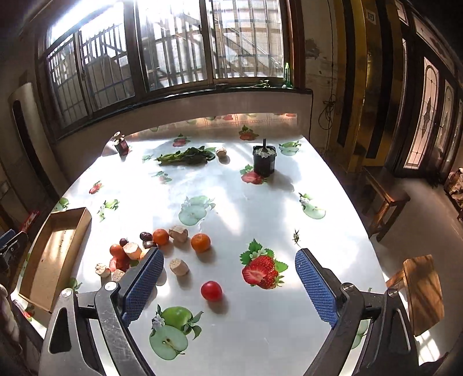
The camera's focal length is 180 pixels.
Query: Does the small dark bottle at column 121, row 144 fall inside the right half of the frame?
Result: no
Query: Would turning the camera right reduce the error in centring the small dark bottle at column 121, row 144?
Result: no
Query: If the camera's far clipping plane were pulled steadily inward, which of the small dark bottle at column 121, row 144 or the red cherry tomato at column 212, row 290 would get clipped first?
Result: the small dark bottle
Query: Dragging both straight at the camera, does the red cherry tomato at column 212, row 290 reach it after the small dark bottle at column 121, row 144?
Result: no
